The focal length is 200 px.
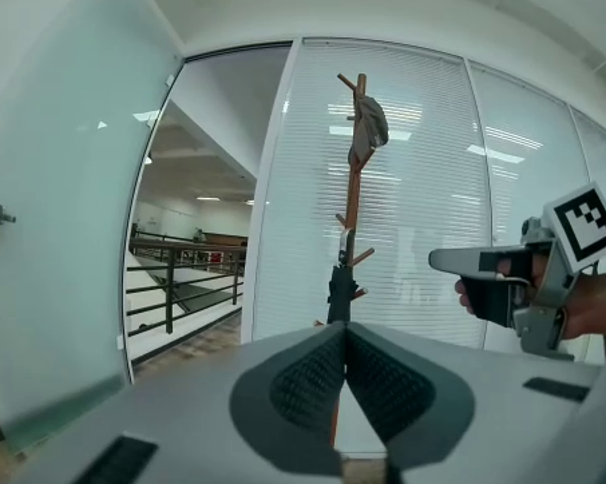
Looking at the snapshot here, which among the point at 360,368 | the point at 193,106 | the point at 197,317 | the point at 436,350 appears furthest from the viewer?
the point at 197,317

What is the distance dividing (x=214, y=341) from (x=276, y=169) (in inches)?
72.89

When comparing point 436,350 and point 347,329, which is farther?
point 347,329

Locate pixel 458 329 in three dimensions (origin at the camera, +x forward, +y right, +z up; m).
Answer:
(0.703, 0.664, -0.412)

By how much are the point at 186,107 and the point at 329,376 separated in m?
2.209

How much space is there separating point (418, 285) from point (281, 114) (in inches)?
40.41

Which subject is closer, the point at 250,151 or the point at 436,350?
the point at 436,350

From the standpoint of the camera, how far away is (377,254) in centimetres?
79.4

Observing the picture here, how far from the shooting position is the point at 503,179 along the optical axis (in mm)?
668

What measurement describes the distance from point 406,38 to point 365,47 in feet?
0.954

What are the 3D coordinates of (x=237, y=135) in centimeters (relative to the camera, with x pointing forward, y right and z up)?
(256.4, -94.8, 144.0)

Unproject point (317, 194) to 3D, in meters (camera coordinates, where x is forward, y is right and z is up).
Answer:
(0.854, 0.061, 0.205)

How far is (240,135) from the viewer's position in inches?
103.42

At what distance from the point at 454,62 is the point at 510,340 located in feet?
5.454

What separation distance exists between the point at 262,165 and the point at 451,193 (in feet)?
2.883

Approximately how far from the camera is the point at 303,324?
0.834 meters

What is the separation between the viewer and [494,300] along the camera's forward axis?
162 millimetres

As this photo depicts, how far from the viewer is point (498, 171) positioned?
0.675 metres

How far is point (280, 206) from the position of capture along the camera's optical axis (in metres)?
0.878

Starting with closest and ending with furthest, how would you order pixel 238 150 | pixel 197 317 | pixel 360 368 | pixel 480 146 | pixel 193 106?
pixel 360 368 < pixel 480 146 < pixel 193 106 < pixel 197 317 < pixel 238 150

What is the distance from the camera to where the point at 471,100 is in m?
0.721

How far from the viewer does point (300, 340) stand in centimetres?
9.2

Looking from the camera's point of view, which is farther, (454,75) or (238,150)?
(238,150)
